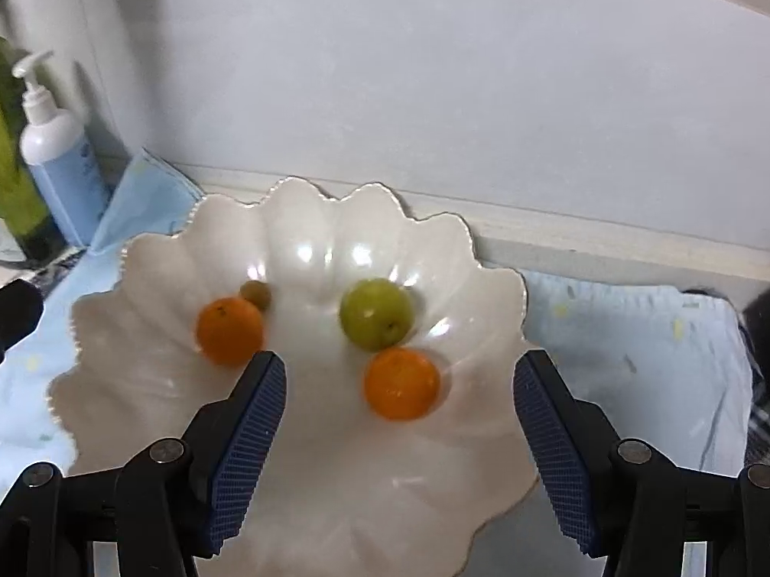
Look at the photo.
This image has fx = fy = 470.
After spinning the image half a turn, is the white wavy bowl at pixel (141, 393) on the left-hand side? No
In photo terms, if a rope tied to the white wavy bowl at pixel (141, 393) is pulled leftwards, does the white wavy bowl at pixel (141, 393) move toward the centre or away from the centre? Away from the centre
